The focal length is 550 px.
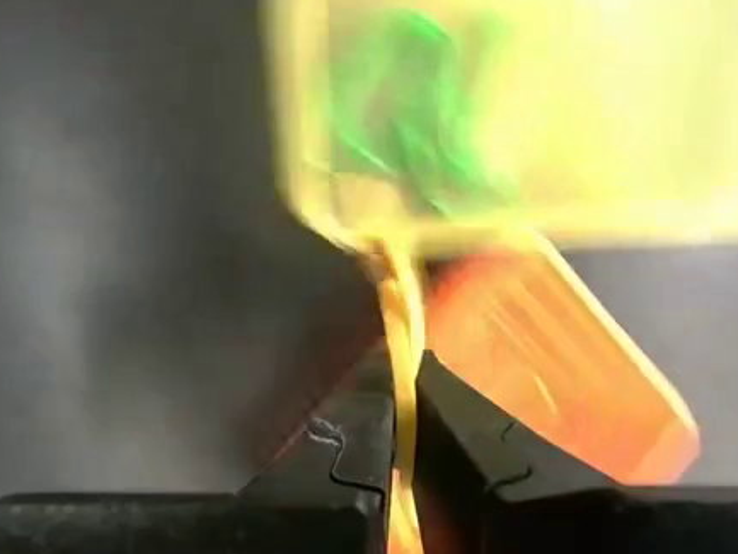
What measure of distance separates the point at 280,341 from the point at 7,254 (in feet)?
0.36

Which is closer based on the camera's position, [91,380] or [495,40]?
[91,380]

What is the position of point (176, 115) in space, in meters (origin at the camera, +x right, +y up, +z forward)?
(-0.077, 0.065, 0.220)

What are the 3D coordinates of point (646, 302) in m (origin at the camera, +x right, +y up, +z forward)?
(0.147, -0.014, 0.296)

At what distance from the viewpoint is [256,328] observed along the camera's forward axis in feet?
0.77

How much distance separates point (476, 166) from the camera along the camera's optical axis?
0.849 feet

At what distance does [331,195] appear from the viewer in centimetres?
23.8

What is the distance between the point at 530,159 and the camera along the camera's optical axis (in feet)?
0.88

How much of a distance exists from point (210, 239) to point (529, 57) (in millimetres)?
171

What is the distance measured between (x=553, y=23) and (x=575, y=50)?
0.056 ft

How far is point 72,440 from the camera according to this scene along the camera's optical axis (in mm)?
212

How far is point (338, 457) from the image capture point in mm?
64

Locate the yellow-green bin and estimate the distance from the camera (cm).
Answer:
(518,109), 26.5 cm

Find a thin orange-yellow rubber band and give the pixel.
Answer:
[394,305]

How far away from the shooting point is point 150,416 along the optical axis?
221 millimetres

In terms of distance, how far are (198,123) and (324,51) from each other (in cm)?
6.1

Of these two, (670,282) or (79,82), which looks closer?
(79,82)

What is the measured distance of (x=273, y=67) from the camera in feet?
0.76

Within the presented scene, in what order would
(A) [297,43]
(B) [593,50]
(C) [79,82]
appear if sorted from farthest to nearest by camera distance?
1. (B) [593,50]
2. (A) [297,43]
3. (C) [79,82]
